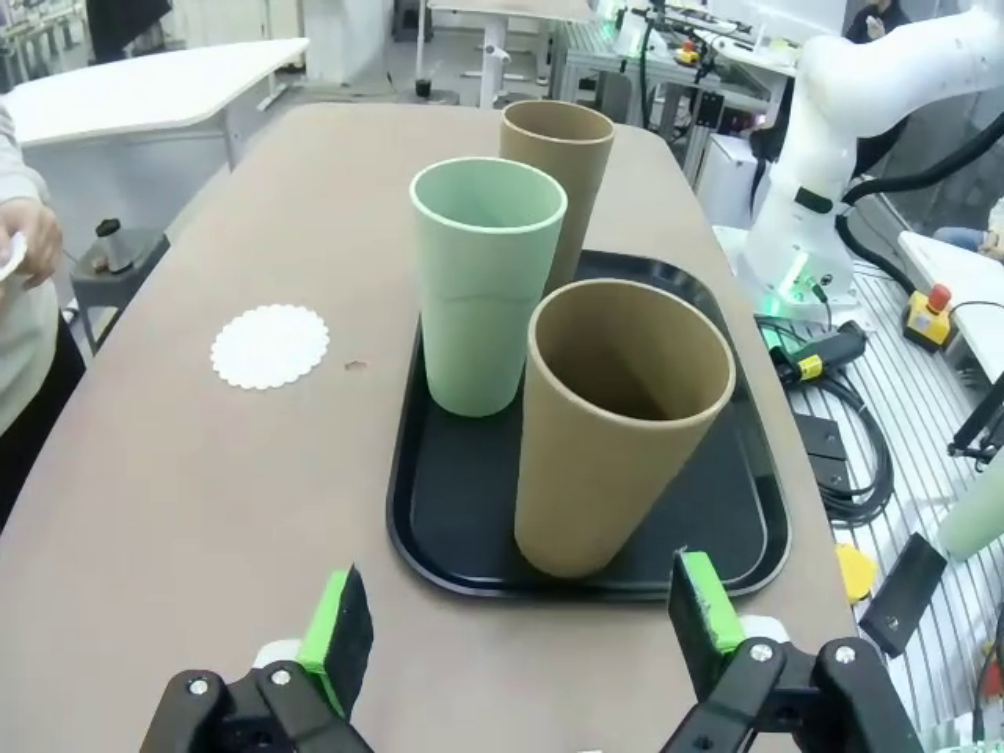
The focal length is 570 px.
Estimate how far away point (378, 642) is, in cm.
28.4
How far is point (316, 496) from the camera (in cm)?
34.3
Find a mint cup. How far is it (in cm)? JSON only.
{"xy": [499, 250], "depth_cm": 28.2}
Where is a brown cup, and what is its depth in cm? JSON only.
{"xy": [629, 367], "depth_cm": 28.0}
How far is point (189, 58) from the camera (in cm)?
111.6
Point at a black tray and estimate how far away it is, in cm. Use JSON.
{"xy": [451, 493], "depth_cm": 35.4}
